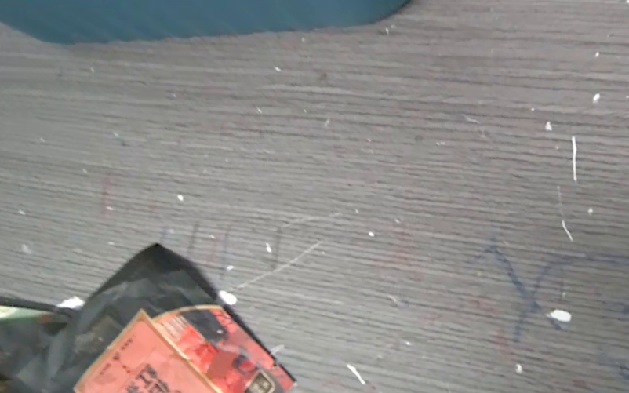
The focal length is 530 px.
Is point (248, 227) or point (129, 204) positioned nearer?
point (248, 227)

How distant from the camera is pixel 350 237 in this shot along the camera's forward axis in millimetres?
219

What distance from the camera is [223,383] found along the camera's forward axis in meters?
0.23

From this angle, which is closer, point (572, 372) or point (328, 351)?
point (572, 372)

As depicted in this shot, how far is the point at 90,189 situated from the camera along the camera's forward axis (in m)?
0.28

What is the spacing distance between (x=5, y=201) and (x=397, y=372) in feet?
0.70

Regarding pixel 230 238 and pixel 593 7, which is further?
pixel 230 238

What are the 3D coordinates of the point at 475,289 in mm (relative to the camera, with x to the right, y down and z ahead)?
(60, 33, 191)

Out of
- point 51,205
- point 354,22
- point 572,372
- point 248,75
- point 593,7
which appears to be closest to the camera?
point 572,372

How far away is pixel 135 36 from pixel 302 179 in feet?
0.36

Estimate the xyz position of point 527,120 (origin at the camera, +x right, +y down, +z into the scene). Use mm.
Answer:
(83, -28, 195)

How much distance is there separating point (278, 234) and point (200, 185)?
46mm

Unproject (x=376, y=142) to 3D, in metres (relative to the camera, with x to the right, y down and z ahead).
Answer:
(0.027, -0.021, 0.222)

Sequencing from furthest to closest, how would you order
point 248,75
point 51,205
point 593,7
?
point 51,205 > point 248,75 > point 593,7

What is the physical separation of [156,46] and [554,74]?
19.3 cm

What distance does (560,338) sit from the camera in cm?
17.4

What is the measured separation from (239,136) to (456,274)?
115mm

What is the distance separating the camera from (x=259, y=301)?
0.762 feet

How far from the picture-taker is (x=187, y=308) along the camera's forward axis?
24.2 centimetres

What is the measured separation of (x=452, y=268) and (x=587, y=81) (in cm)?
8.7

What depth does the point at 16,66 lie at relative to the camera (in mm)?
324

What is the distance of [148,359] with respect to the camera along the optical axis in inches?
9.55

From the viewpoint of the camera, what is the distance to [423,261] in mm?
203
